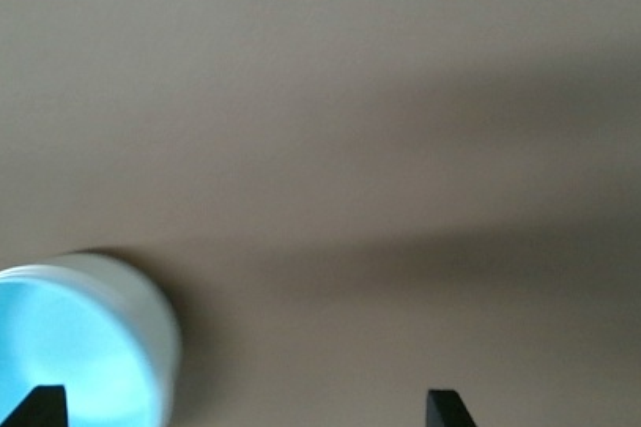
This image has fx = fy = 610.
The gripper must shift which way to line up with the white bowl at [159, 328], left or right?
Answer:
Left.
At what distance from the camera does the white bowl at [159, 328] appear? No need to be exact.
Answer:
About 309 mm.
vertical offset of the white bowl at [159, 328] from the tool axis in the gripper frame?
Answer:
Down: 32 mm.
